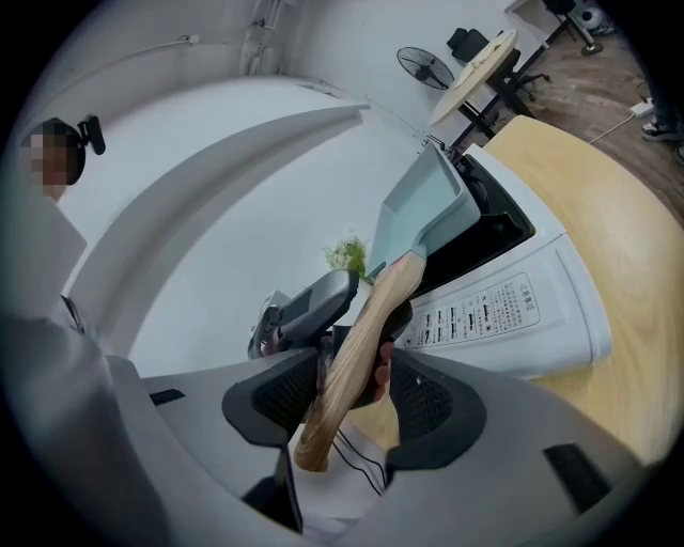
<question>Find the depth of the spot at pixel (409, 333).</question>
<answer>16.5 centimetres.</answer>
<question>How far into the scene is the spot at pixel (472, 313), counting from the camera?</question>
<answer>11.0 centimetres.</answer>
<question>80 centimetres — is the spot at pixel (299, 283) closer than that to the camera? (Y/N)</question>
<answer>Y.</answer>
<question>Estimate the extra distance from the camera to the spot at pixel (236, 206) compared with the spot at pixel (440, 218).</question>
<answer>35.7 centimetres.</answer>
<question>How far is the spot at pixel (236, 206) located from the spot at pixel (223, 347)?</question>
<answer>45.3 centimetres.</answer>
